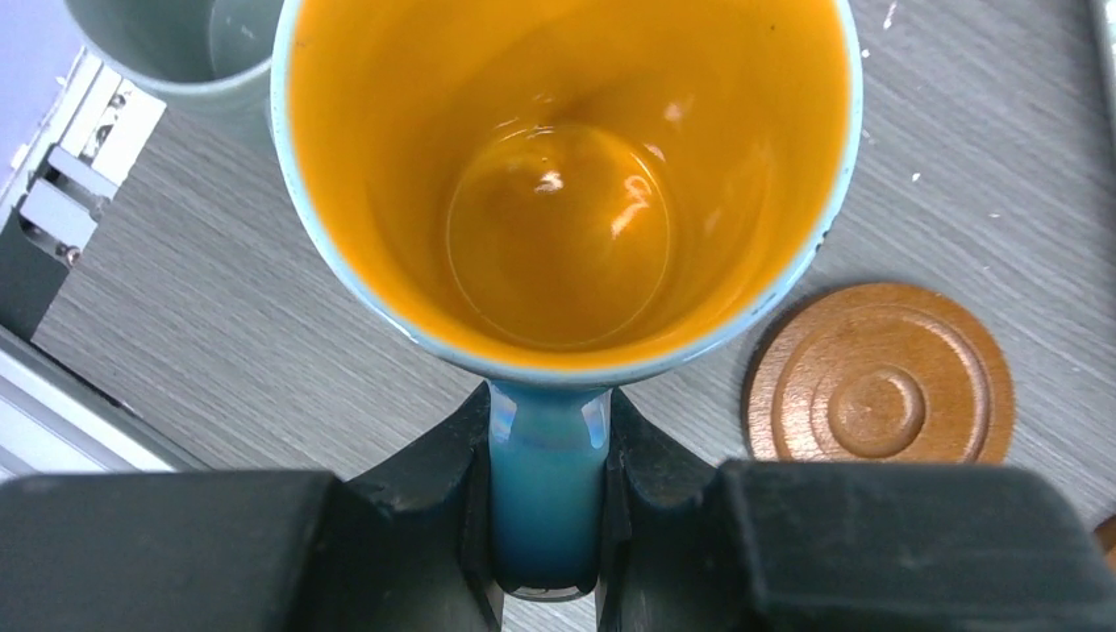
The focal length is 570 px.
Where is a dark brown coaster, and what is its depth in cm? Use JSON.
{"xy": [881, 378], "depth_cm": 23.7}
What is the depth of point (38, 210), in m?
0.279
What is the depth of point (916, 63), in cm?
23.4
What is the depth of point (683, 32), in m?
0.107
